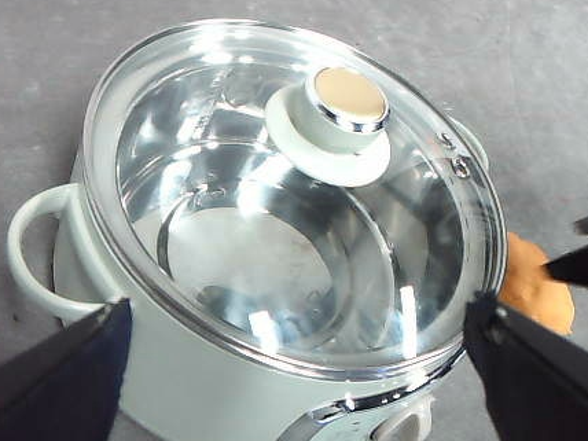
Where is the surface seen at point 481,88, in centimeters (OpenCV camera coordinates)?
(21.4, -15.1, 70.3)

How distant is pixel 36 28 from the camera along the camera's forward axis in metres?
0.517

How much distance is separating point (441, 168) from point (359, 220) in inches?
3.01

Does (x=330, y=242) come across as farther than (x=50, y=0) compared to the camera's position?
No

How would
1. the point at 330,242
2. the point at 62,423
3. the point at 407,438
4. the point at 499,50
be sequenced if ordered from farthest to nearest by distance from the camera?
the point at 499,50, the point at 330,242, the point at 407,438, the point at 62,423

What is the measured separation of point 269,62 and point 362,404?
21.4 centimetres

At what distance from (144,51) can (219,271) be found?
0.487ft

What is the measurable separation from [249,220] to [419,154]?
0.417 ft

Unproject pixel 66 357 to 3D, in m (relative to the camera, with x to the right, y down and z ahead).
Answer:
(-0.036, 0.022, 0.102)

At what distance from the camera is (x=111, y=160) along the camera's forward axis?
309 millimetres

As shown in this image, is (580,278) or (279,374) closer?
(279,374)

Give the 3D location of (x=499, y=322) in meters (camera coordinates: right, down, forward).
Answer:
(0.037, 0.018, 0.114)

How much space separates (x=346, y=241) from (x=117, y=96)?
0.195 meters

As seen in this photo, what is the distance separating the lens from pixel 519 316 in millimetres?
117

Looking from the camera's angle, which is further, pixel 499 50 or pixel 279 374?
pixel 499 50

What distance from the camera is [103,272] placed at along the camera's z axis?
0.280 meters

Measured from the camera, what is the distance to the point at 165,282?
26.7cm

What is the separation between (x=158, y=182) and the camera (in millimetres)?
405

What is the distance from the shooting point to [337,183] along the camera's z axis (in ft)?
0.986

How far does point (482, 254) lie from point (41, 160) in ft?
1.005

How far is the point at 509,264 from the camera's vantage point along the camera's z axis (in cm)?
48.1

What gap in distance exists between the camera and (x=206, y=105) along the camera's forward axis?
0.391 metres

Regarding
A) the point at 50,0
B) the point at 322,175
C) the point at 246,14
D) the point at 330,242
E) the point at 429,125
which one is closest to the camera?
the point at 322,175
